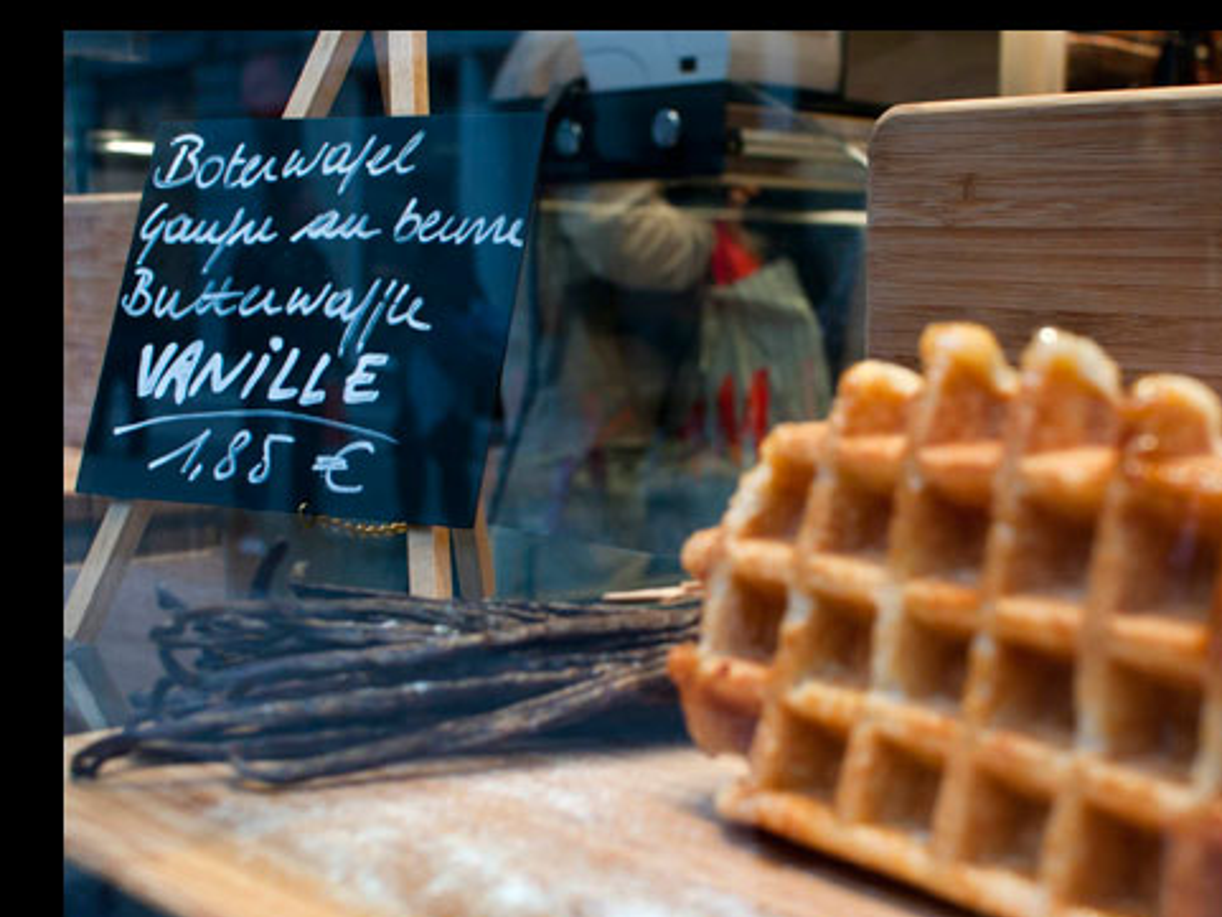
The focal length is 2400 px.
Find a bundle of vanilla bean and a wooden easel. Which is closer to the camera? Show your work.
Bundle of vanilla bean: pixel (382, 679), depth ≈ 60.7 cm
Wooden easel: pixel (420, 539), depth ≈ 71.5 cm
Comparison: 60.7 < 71.5
Closer to the camera: bundle of vanilla bean
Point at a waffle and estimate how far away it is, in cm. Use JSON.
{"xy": [1040, 651], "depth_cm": 49.6}
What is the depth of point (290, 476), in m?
0.72
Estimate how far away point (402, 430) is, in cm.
70.8
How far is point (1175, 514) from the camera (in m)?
0.47
